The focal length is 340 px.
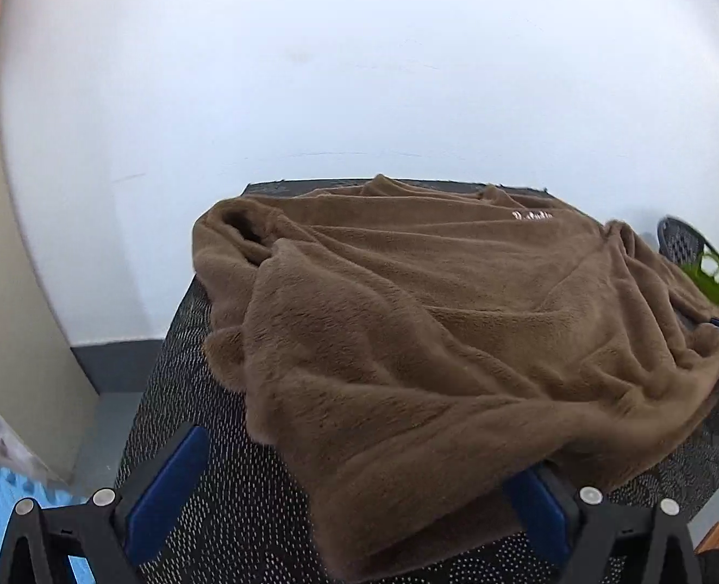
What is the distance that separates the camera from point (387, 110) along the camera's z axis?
637 mm

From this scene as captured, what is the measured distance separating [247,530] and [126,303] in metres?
0.89

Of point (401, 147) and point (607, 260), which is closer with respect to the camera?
point (607, 260)

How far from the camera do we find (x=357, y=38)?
541mm

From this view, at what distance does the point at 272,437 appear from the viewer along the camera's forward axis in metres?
0.11

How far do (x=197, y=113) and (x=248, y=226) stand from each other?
455mm

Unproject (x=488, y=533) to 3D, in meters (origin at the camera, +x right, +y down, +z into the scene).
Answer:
(0.049, 0.087, 0.093)

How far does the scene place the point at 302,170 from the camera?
0.68 meters

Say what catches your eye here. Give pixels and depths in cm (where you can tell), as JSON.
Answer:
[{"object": "brown fleece sweater", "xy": [436, 338]}, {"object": "dark dotted table", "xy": [257, 572], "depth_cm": 9.1}]

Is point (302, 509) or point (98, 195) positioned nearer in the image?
point (302, 509)

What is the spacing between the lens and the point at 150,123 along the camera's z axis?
0.55 meters

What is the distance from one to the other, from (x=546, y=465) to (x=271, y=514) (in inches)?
4.26

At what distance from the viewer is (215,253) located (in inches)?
9.73

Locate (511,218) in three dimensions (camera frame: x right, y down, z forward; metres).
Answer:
(0.201, -0.101, 0.405)

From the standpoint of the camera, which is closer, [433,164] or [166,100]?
[166,100]

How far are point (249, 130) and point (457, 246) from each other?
1.717ft

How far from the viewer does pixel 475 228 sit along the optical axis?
36.9 centimetres

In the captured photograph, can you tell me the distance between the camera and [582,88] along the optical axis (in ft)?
2.06
